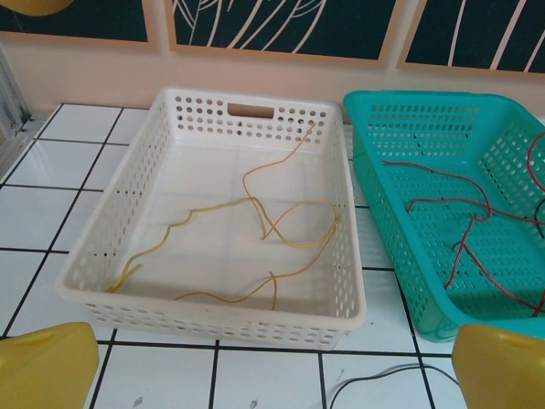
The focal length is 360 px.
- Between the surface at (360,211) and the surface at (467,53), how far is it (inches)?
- around 12.2 inches
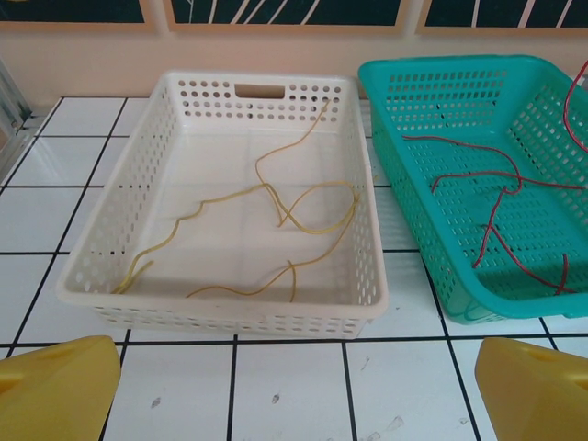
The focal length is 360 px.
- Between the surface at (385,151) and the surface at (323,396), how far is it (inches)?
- around 10.9 inches
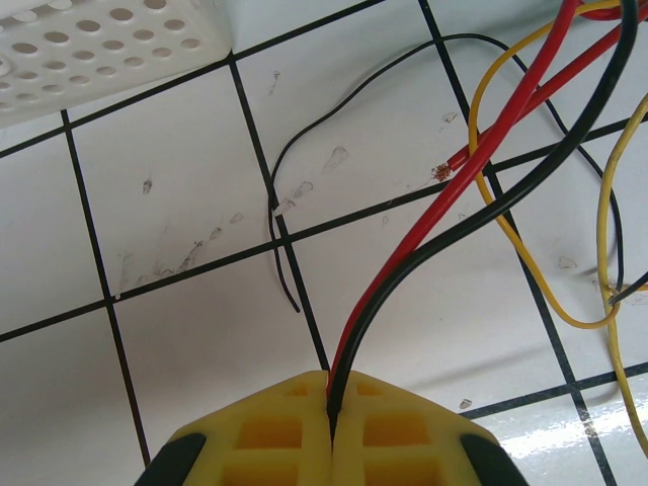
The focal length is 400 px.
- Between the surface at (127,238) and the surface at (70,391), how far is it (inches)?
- around 3.3 inches
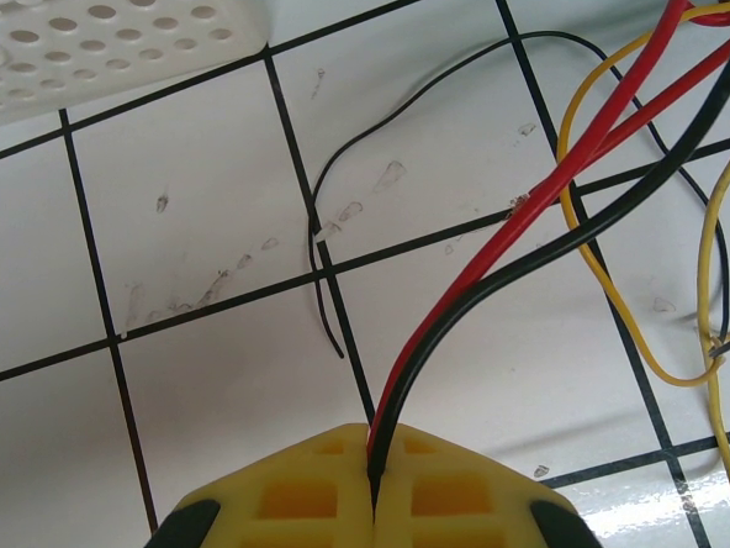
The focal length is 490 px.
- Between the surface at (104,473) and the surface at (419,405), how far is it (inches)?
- around 5.4 inches
